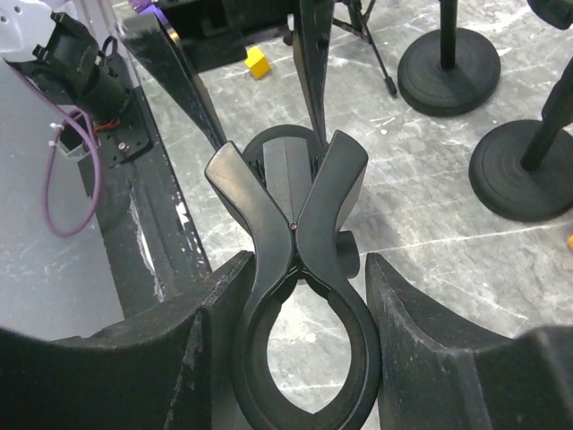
Q1. Camera-to-surface at (279, 87) range? (Unit: centimetres)
A1. 51.8 centimeters.

Q2. Depth of the surface at (86, 177) from the viewer? (Unit: centimetres)
A2. The depth is 57.4 centimeters.

Q3. which one is more distant the surface at (359, 156) or the surface at (394, 403)
A3. Farther: the surface at (359, 156)

Q4. What's the range from the camera to the surface at (4, 158)? (Unit: centimetres)
A4. It's about 64.8 centimeters away.

Q5. Which one's nearer, the surface at (491, 275) or the surface at (389, 285)?
A5. Pretty sure it's the surface at (389, 285).

